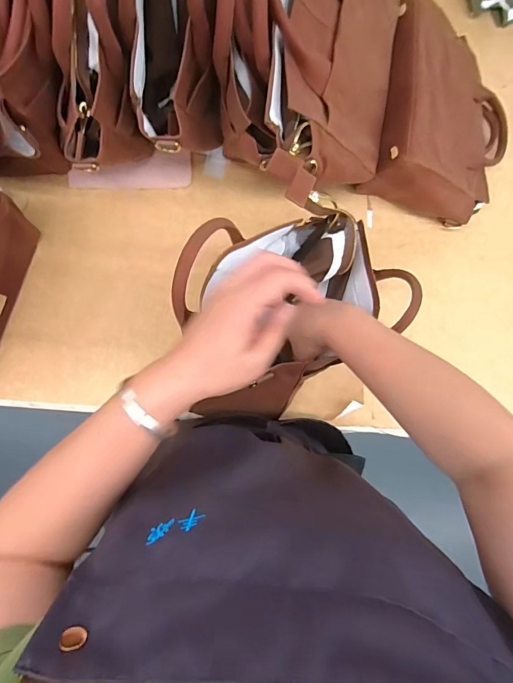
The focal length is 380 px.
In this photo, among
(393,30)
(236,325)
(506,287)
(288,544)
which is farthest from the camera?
(506,287)

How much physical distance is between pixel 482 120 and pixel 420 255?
9.38 inches

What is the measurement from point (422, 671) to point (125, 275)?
528mm

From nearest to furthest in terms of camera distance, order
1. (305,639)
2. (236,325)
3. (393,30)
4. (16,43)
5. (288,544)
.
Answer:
(305,639) < (288,544) < (236,325) < (16,43) < (393,30)

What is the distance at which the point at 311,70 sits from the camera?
41.0 centimetres

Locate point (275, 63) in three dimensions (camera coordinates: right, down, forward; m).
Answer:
(0.019, -0.286, 0.385)

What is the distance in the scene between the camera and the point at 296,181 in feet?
1.333

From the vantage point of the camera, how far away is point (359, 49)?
0.452 m

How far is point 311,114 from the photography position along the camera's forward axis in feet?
1.313

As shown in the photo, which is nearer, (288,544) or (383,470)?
(288,544)

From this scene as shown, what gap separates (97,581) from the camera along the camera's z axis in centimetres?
20.9

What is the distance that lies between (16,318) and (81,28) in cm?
35.9

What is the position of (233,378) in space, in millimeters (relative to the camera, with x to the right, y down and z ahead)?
(-16, 26, 270)

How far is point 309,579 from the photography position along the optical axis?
195 millimetres

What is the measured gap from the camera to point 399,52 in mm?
501

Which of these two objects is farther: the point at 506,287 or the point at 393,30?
the point at 506,287

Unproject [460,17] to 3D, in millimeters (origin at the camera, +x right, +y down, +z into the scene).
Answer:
(350, -558, 646)

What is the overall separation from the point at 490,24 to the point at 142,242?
702 mm

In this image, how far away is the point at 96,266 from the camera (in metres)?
0.551

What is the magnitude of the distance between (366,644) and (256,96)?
1.506ft

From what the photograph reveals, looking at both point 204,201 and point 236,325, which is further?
point 204,201

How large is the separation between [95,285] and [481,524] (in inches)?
20.46

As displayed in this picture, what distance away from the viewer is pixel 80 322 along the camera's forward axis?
532mm
